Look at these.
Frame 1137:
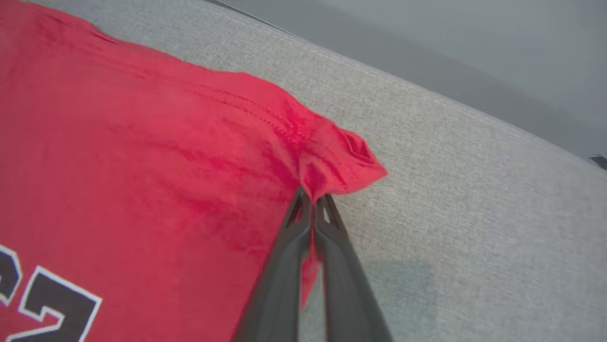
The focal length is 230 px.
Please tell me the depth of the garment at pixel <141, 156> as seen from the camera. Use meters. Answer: 0.139
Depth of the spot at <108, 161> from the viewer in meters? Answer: 0.136
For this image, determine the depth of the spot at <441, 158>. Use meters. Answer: 0.158
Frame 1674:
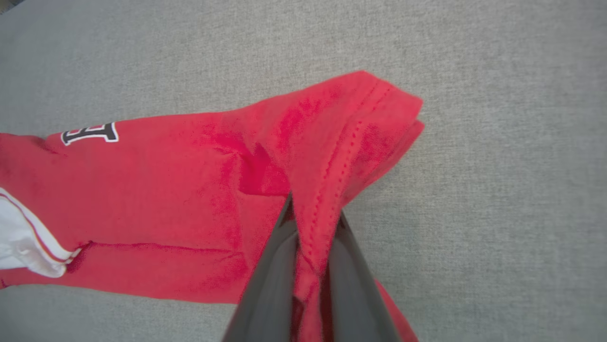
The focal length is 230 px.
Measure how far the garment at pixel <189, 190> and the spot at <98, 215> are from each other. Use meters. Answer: 0.091
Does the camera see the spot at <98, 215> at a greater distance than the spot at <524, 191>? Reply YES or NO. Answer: YES
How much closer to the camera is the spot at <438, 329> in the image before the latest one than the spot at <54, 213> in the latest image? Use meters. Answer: 0.057
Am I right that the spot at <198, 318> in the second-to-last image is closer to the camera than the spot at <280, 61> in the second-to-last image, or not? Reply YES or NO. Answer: YES
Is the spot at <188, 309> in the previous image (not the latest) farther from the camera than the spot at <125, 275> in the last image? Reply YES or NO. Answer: NO
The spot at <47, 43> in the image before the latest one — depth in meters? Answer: 0.146
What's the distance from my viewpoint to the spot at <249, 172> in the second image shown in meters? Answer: 0.160
